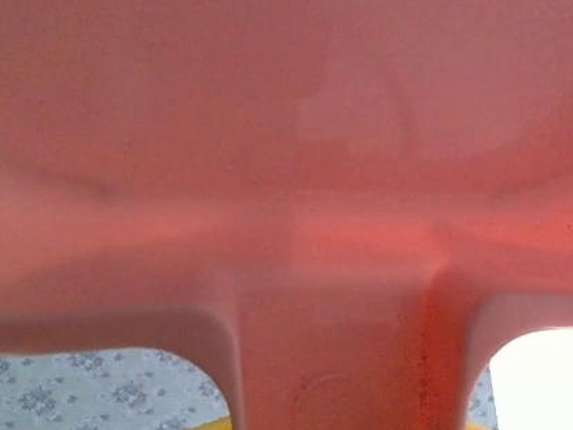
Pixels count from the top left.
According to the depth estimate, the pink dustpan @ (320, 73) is 0.083 m from the camera.
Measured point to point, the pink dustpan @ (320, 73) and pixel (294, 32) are 0.007 m apart.
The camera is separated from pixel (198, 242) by 0.075 m.
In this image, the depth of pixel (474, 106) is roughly 0.084 m.
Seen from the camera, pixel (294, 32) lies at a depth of 0.081 m.
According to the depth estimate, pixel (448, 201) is 0.083 m from the camera.
